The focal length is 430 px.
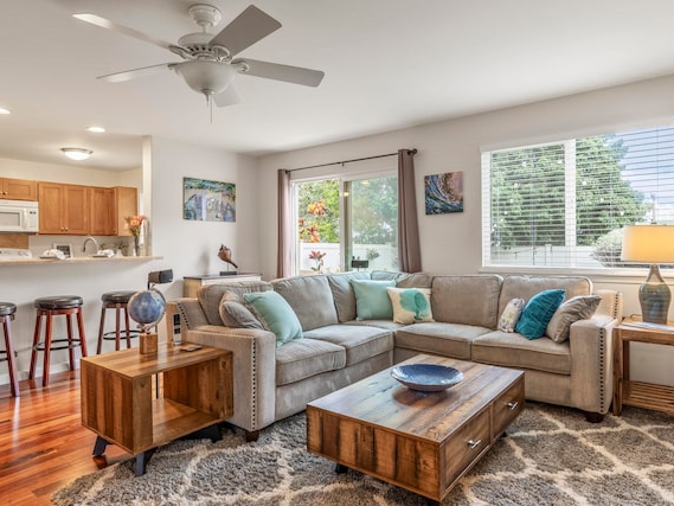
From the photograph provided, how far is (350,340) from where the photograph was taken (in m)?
3.30

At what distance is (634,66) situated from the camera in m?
3.19

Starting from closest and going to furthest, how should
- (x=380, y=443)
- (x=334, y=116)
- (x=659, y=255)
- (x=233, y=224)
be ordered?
(x=380, y=443), (x=659, y=255), (x=334, y=116), (x=233, y=224)

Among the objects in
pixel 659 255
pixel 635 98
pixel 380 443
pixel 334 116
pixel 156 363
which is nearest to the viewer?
pixel 380 443

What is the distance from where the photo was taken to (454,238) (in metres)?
4.47

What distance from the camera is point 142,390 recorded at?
7.08ft

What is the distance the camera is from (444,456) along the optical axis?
1768mm

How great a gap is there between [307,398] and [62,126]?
3.87 m

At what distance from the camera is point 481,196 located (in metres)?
4.30

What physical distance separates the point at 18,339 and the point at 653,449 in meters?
4.90

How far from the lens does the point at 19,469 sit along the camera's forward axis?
7.57ft

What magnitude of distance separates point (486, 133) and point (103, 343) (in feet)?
14.8

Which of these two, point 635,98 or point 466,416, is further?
point 635,98

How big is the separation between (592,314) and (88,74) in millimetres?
4012

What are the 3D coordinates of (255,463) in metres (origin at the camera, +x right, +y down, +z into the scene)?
(-0.44, 1.13, 2.32)

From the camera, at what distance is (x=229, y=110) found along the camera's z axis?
4.07 m

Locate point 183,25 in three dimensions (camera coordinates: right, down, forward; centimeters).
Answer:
(-88, -130, 246)

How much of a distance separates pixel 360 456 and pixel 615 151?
3297 mm

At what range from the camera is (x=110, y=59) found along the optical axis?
9.48 feet

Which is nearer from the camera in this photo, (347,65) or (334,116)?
(347,65)

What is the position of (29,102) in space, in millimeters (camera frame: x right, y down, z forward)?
(-2670, -1304, 3707)

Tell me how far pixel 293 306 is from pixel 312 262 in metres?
2.18

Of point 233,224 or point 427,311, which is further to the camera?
point 233,224
